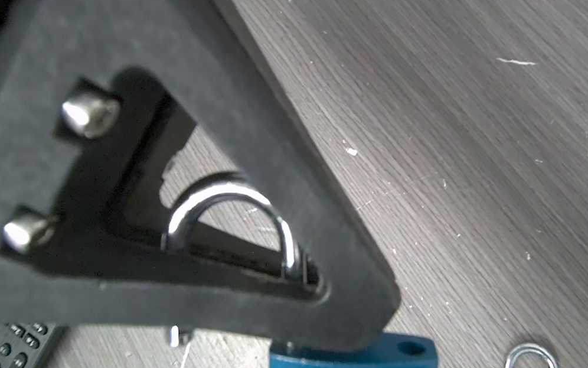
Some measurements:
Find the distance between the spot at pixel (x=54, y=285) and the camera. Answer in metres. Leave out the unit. 0.074
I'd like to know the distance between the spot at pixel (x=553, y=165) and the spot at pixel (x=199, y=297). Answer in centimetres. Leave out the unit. 22.3
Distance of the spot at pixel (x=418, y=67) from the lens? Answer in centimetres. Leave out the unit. 25.1
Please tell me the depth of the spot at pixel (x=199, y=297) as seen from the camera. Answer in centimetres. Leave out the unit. 7.7
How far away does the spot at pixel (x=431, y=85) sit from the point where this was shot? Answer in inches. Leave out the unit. 9.7
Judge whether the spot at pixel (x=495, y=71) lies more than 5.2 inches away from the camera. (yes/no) yes
